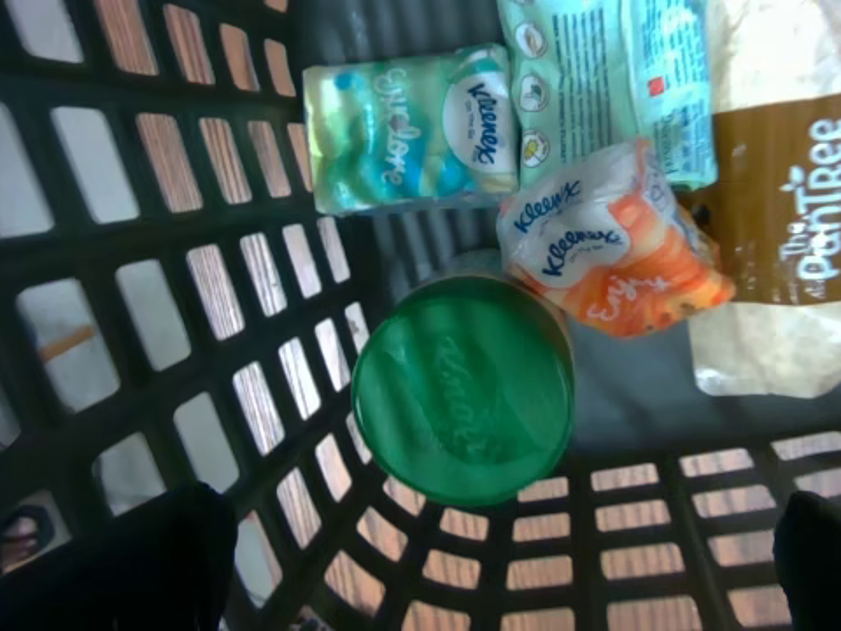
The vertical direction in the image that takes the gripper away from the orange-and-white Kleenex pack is down.
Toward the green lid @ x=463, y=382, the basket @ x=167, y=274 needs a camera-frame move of 73 millimeters right, 30 millimeters down and 24 millimeters forward.
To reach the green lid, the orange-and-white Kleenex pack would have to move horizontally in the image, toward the left.
